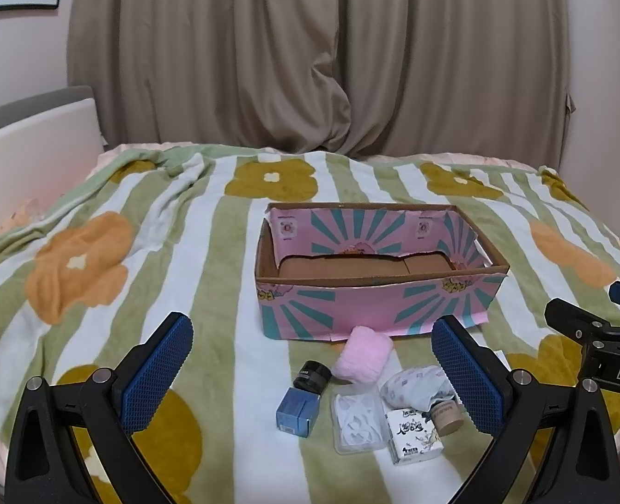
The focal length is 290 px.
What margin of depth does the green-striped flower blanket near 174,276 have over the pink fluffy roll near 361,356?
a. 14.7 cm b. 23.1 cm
a. 14.7 cm
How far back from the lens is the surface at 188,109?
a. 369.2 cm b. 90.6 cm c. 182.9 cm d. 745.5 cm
b. 90.6 cm
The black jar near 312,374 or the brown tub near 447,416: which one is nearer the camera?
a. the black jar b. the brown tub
b. the brown tub
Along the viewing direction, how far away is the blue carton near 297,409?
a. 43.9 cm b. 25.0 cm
b. 25.0 cm
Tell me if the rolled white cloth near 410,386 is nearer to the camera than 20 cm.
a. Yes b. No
b. No
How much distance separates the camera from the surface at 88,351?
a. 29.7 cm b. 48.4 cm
a. 29.7 cm
